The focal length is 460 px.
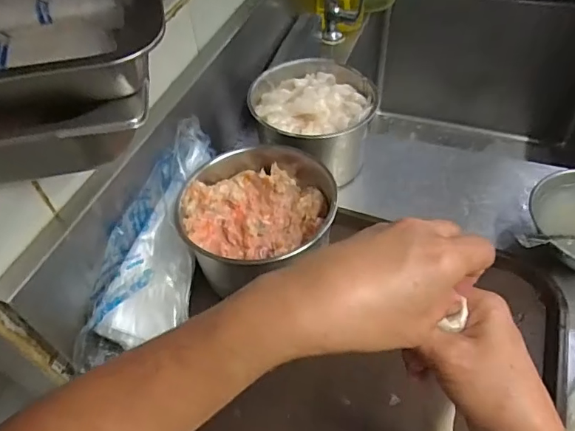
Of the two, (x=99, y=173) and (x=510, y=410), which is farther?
(x=99, y=173)

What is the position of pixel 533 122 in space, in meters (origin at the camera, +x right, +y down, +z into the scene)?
(0.670, -0.253, 1.263)

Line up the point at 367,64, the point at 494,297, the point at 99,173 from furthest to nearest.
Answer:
1. the point at 367,64
2. the point at 99,173
3. the point at 494,297

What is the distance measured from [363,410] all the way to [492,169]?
0.430 meters

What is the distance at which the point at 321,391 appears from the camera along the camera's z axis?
46.4cm

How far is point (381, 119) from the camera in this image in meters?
1.334

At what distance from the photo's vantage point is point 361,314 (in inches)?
8.64

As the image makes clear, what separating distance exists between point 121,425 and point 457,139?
4.146 ft

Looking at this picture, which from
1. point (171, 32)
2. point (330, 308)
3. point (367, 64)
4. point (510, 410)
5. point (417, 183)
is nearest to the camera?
point (330, 308)

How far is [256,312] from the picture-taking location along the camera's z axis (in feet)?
0.728

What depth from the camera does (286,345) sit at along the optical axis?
0.217 meters

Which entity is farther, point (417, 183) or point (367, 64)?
point (367, 64)

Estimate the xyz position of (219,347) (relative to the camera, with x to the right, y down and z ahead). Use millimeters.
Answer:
(-33, 63, 222)

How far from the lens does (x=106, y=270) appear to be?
0.471 metres

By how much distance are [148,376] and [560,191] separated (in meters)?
0.545

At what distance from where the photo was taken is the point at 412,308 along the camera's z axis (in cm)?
22.9

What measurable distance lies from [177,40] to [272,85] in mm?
171

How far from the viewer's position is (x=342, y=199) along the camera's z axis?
0.664m

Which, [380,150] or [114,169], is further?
[380,150]

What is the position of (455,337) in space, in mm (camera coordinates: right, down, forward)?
(101, 74, 280)

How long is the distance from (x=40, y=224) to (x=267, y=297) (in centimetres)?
30.2

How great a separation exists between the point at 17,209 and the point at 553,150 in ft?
4.104

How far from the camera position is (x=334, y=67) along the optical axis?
69.5cm
